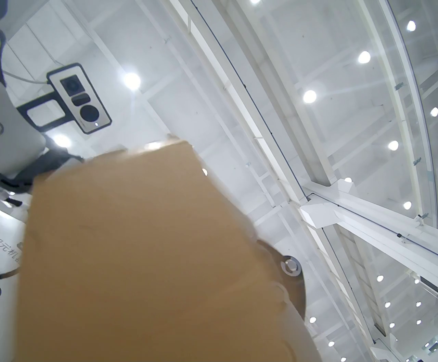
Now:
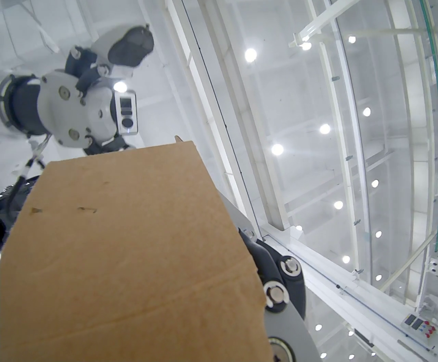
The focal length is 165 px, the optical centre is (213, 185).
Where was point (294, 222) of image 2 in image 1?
[341, 174]
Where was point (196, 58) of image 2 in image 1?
[195, 20]
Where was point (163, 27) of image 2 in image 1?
[154, 0]
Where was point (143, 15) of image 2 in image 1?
out of view
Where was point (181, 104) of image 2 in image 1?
[193, 76]
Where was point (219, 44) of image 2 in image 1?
out of view
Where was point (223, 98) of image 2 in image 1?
[236, 55]
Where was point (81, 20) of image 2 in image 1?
[77, 24]
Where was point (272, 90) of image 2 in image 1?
[290, 27]
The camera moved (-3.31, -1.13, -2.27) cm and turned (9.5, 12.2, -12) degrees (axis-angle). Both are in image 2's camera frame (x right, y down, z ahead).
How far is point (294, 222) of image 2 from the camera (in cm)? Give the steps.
In image 1: (341, 174)
Lens distortion: too large to triangulate
Depth by eye ≈ 529.8 cm
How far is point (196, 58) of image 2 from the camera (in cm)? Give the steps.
In image 1: (195, 20)
Lens distortion: too large to triangulate
Depth by eye ≈ 404.1 cm
